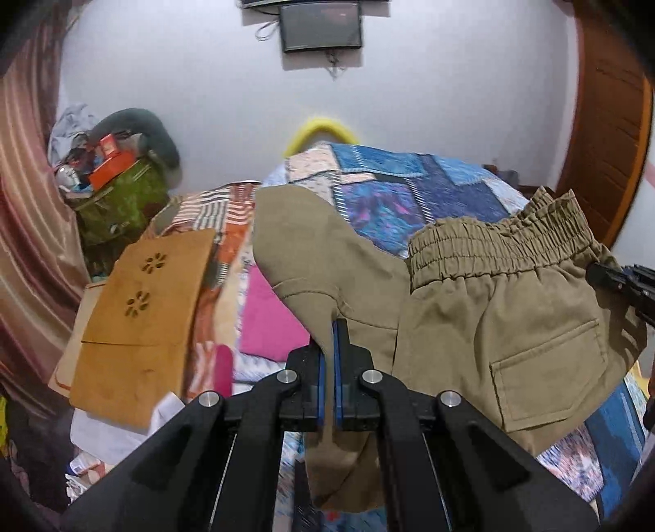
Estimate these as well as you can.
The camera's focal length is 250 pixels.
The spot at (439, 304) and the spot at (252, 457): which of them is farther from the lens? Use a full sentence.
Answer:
In terms of distance to the camera, between the spot at (439, 304) and the spot at (252, 457) the larger belongs to the spot at (439, 304).
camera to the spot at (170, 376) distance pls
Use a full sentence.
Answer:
The distance between the camera and the spot at (170, 376) comes out to 32.4 centimetres.
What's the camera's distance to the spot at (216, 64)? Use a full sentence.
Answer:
The distance between the camera and the spot at (216, 64) comes out to 89.1 centimetres.
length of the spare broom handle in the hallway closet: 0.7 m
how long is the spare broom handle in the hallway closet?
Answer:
0.7 m
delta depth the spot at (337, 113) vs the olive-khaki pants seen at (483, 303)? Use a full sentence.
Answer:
Behind the olive-khaki pants seen at (483, 303), at a greater camera distance, sits the spot at (337, 113), by 104.9 centimetres.
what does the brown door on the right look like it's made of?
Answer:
it looks like it's made of wood.
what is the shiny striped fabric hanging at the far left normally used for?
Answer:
covering a window or doorway
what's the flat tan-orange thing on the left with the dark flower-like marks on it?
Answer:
it looks like a folder or large envelope with a flap.
